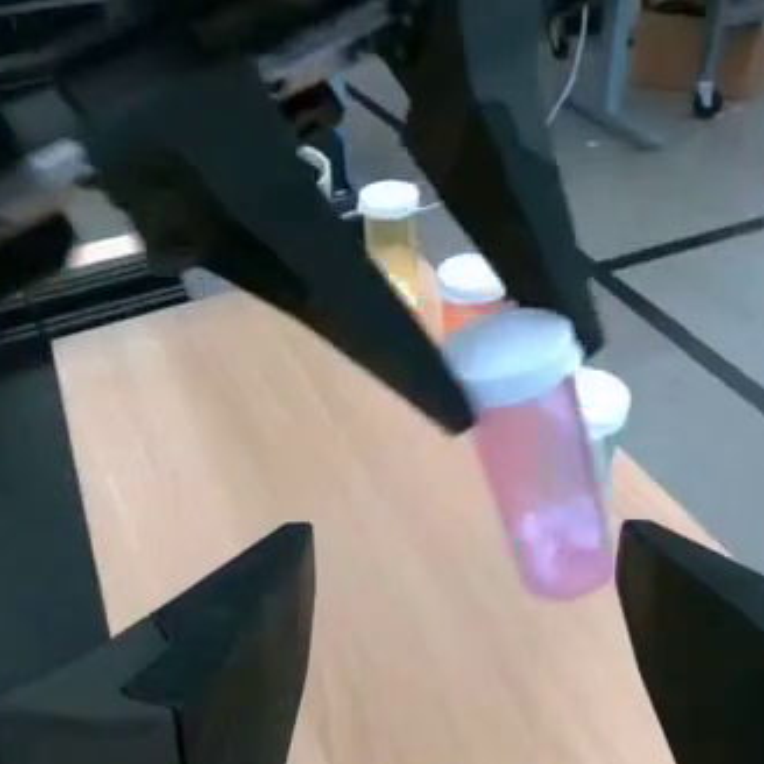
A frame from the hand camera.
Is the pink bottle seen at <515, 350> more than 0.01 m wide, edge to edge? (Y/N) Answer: Y
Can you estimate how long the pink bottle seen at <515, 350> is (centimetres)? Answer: Looks like 6.4 cm.
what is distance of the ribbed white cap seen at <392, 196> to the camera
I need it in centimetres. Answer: It's roughly 33.7 cm from the lens.
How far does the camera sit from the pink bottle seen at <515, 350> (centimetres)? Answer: 14.5 cm.
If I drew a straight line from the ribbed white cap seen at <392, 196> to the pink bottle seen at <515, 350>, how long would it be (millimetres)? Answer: Best guess: 212 mm.
